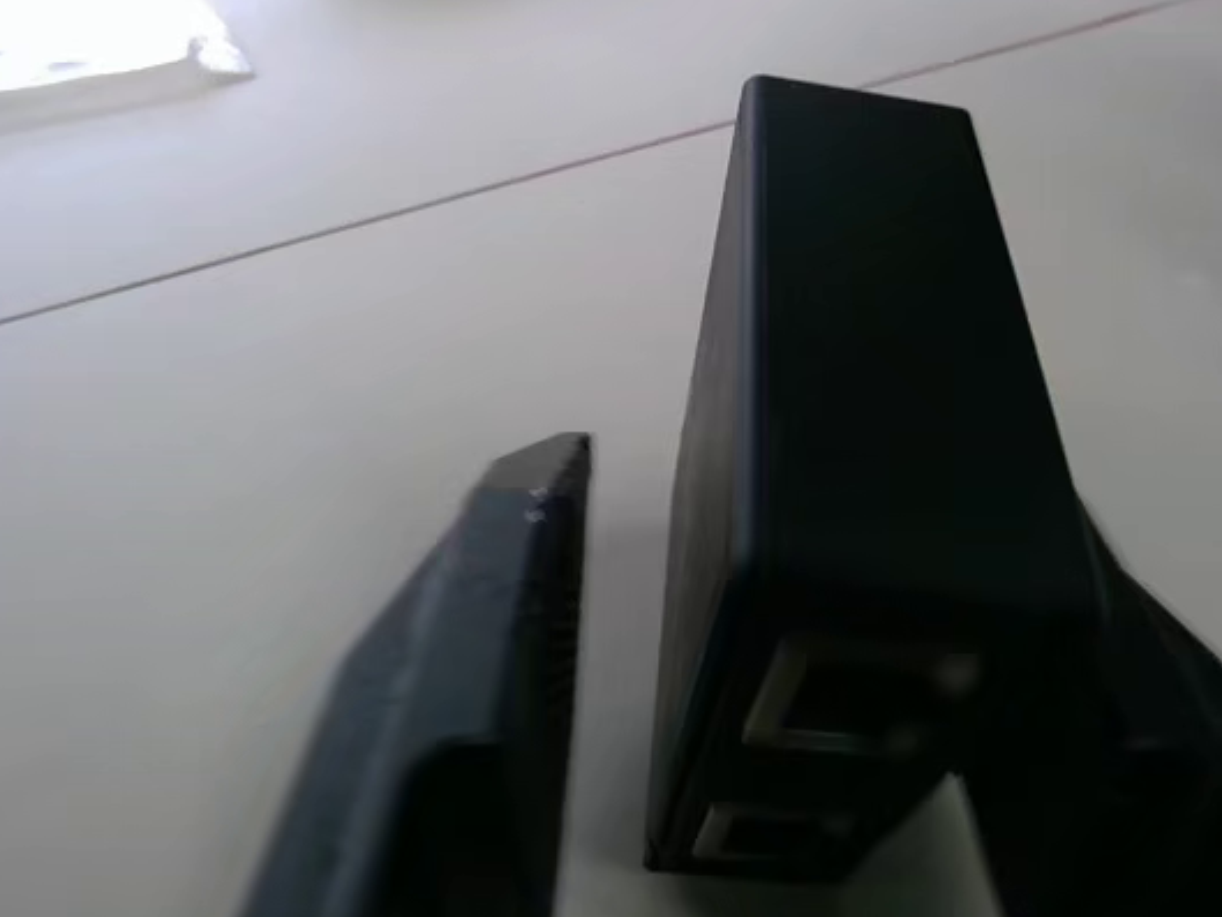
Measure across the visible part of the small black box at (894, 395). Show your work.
True span: about 7.6 cm
Edge pixels: (858, 857), (918, 102)
Span in the image = sqrt((918 - 858)^2 + (857 - 102)^2) = 757 px
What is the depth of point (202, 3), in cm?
28.1
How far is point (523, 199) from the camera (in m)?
0.201
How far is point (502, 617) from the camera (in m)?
0.063
